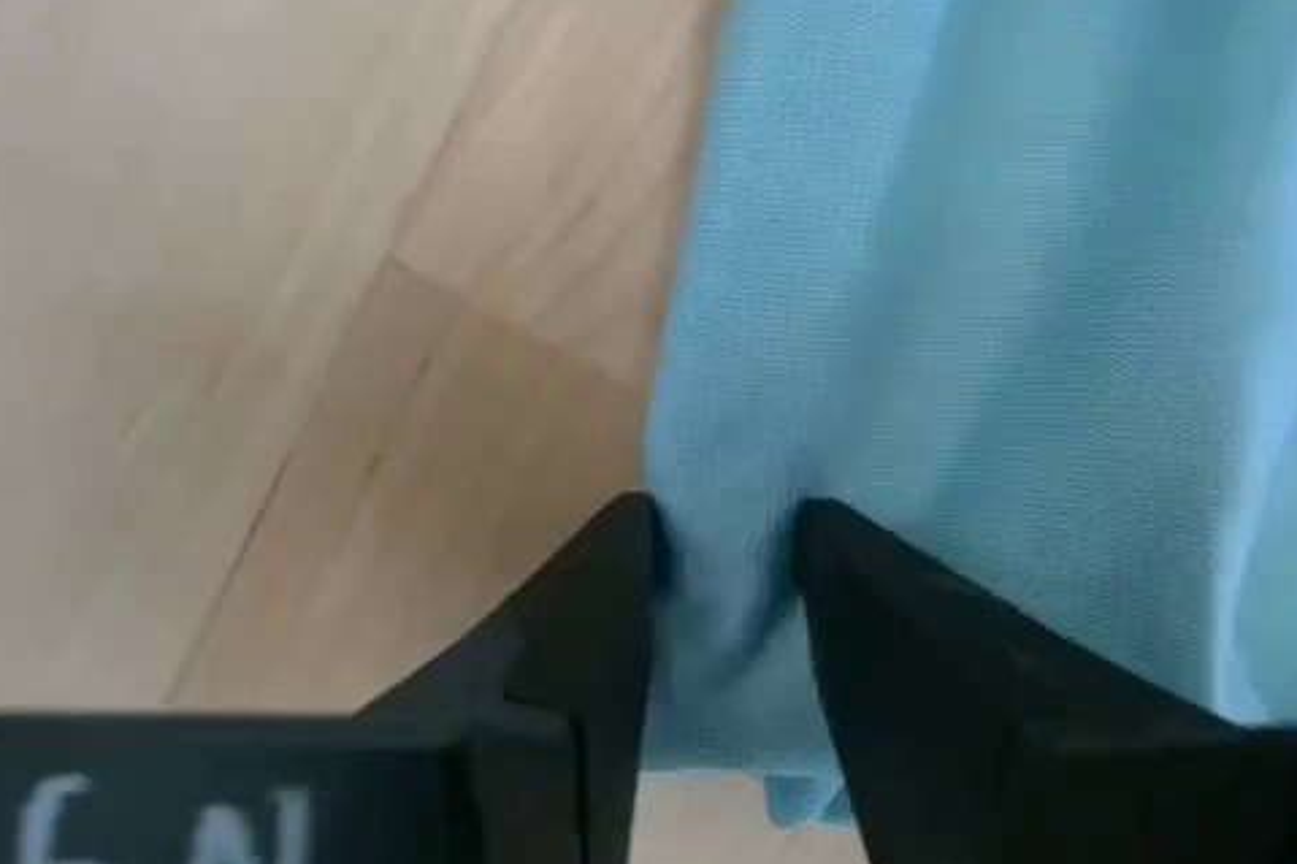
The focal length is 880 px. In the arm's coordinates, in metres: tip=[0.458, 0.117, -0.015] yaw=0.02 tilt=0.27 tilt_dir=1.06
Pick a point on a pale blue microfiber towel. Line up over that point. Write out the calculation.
Pale blue microfiber towel: pixel (1087, 304)
Spot straight below the gripper: (717, 562)
Gap right in the image ≈ 0.041 m
Gap up in the image ≈ 0.032 m
Image right, in the arm's axes = (cos(yaw), sin(yaw)) = (cos(0.02), sin(0.02)) = (1.000, 0.020)
Image up, in the arm's axes = (-sin(yaw), cos(yaw)) = (-0.020, 1.000)
Move = gap right × image right + gap up × image up = 0.041 × (1.000, 0.020) + 0.032 × (-0.020, 1.000) = (0.040, 0.033) m
New position = tip + move = (0.458, 0.117) + (0.040, 0.033) = (0.498, 0.150) m
Distance to move = √(0.040² + 0.033²) = 0.052 m
Lined up before moving (within 0.02 m)? 0.052 ≥ 0.02, so no
